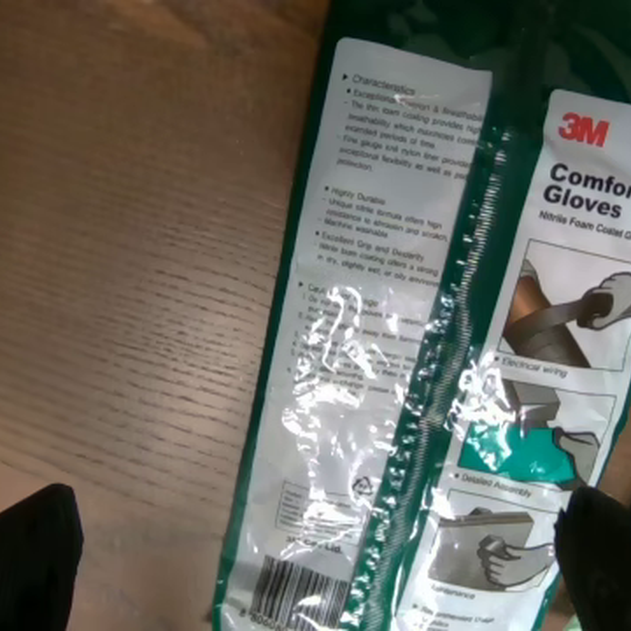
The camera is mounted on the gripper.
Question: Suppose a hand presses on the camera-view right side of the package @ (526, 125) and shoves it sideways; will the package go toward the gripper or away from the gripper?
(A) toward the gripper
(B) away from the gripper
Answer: (A) toward the gripper

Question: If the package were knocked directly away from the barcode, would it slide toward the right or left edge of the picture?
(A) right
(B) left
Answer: (A) right

